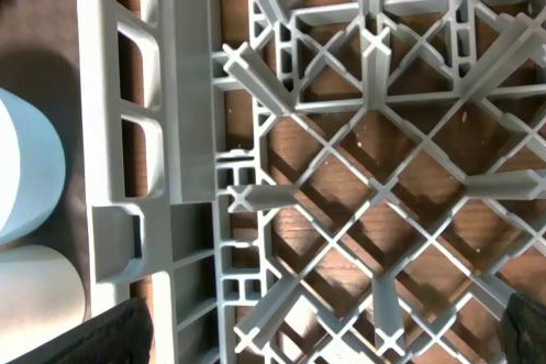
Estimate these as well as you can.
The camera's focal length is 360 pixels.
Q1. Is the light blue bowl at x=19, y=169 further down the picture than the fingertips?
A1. no

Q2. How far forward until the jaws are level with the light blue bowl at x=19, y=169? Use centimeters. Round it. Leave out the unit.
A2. 11

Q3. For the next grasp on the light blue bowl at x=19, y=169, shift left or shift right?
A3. left

